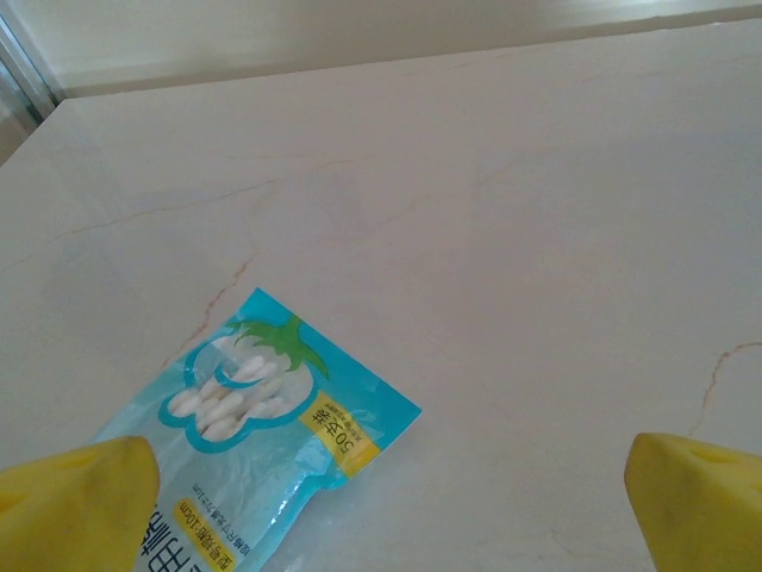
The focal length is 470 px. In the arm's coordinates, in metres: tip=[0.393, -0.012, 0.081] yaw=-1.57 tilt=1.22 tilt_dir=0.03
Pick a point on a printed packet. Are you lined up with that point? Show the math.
Printed packet: at (263, 420)
Spot straight below the gripper: (409, 554)
Offset right in the picture ≈ -0.047 m
Offset up in the picture ≈ 0.038 m
Picture right, in the arm's axes = (cos(yaw), sin(yaw)) = (cos(-1.57), sin(-1.57)) = (0.001, -1.000)
Picture up, in the arm's axes = (-sin(yaw), cos(yaw)) = (1.000, 0.001)
Move = offset right * picture right + offset up * picture up = -0.047 * (0.001, -1.000) + 0.038 * (1.000, 0.001) = (0.038, 0.047) m
Target = tip + move = (0.393, -0.012) + (0.038, 0.047) = (0.431, 0.035) m
Length of the move = sqrt(0.038^2 + 0.047^2) = 0.060 m
Lined up (within 0.02 m)? 0.060 >= 0.02, so no
